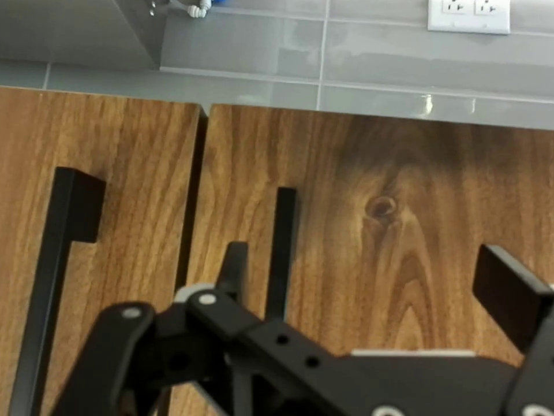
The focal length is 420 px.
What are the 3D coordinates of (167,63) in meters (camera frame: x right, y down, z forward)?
(-0.160, -0.211, 0.623)

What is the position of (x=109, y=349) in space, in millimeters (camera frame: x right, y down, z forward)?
(-37, 32, 94)

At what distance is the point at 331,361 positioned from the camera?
0.08m

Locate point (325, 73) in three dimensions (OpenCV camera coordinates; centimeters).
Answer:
(7.0, -19.4, 61.3)

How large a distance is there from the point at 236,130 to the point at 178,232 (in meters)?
0.06

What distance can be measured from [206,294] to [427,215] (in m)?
0.14

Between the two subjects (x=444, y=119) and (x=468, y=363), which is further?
(x=444, y=119)

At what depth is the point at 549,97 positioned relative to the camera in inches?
23.39

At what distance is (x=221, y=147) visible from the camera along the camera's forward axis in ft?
0.75

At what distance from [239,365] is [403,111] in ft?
1.86

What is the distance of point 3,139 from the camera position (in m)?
0.25

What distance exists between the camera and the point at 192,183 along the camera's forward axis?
227 millimetres

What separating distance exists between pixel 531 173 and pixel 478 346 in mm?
94

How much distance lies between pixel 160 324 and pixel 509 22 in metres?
0.69

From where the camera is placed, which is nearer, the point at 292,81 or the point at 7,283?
the point at 7,283

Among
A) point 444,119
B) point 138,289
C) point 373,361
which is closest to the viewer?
point 373,361

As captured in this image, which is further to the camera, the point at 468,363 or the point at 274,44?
the point at 274,44

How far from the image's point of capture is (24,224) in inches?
9.53

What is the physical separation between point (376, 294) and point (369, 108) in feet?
1.44

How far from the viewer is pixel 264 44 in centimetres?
62.4

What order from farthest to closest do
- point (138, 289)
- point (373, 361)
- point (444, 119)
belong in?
point (444, 119)
point (138, 289)
point (373, 361)

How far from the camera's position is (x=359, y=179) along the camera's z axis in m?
0.22

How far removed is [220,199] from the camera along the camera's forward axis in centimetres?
22.3
